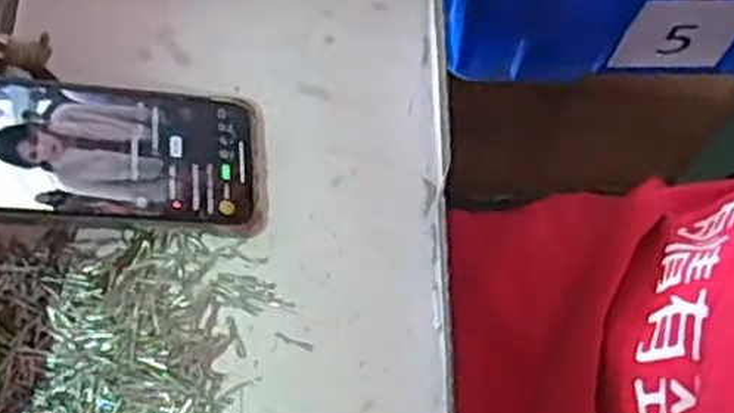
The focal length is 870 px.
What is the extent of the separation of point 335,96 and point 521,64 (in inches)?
13.79

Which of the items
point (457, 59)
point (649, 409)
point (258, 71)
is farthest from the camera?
point (457, 59)

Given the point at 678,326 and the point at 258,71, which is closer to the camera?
the point at 678,326

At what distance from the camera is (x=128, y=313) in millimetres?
409

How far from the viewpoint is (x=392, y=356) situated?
422 mm

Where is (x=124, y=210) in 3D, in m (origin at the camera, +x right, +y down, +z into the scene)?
(-0.115, 0.002, 0.409)

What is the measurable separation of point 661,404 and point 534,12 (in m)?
0.417

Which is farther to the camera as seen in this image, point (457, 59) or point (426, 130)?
point (457, 59)

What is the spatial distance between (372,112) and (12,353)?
0.725ft

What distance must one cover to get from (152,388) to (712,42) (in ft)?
1.995

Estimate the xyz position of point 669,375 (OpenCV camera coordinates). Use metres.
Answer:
(0.132, 0.074, 0.388)

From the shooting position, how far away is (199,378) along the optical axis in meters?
0.402

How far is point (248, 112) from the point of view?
1.505 ft

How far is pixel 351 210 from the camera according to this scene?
1.482ft

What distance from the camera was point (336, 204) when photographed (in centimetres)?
45.2

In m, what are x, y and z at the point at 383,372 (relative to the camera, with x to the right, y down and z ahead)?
(0.008, 0.080, 0.418)

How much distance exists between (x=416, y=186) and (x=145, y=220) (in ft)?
0.469

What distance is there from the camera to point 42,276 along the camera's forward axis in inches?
16.22

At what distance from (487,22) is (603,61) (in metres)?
0.129

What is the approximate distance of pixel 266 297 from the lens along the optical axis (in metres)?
0.425

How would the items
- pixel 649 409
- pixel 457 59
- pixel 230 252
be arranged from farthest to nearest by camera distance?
pixel 457 59, pixel 230 252, pixel 649 409

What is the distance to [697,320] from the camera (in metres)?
0.391

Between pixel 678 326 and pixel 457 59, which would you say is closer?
pixel 678 326
